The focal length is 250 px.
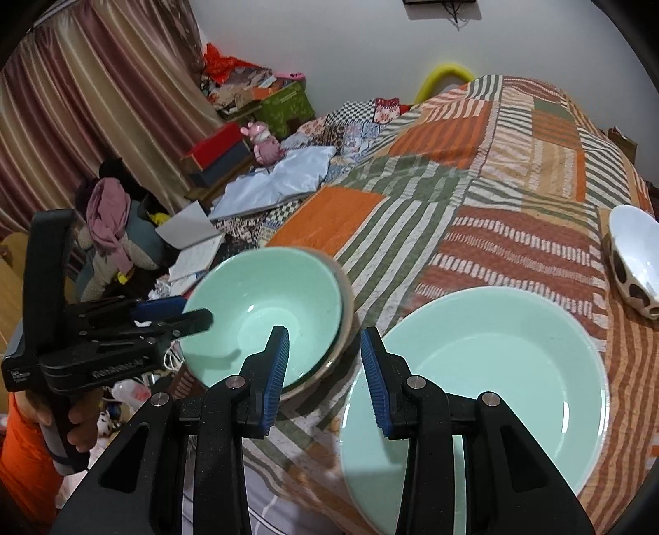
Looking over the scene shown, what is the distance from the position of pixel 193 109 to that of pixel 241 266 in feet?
5.536

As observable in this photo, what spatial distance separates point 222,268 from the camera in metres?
0.239

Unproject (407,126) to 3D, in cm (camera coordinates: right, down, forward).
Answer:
(20.5, -35.1, 51.2)

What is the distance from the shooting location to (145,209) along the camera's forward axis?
3.115ft

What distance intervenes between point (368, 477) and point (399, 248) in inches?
8.47

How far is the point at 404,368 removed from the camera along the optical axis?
8.6cm

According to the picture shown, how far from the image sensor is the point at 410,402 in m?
0.071

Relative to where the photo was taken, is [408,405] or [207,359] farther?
[207,359]

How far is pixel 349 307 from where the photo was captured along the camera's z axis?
7.48 inches

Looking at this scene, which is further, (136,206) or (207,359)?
(136,206)

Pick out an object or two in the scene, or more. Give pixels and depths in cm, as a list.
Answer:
- mint green bowl (264,313): 24.5 cm
- mint green plate (482,371): 14.2 cm
- beige bowl (345,329): 17.8 cm
- pink toy (264,142): 93.5 cm

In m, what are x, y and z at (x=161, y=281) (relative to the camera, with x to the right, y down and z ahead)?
(-0.526, 0.026, 0.717)

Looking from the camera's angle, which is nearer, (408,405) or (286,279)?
(408,405)

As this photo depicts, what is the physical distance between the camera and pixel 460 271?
0.208 m

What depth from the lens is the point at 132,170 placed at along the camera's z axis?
1110mm

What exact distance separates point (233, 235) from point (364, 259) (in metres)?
0.564

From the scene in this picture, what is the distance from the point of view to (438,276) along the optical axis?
0.214 metres

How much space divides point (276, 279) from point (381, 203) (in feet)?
0.594
